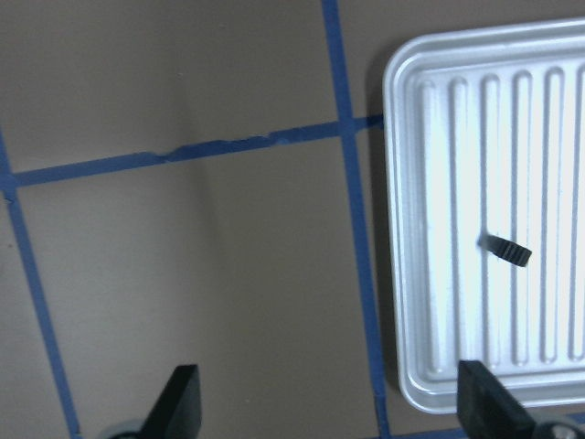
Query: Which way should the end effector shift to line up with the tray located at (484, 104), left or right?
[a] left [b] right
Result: b
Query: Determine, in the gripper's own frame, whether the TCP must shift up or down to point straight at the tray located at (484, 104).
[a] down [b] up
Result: b
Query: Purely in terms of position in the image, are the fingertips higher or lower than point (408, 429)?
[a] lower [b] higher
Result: b
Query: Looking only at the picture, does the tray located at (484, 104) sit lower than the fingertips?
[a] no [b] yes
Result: a
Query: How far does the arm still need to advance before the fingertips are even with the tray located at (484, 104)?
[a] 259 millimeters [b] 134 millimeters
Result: b
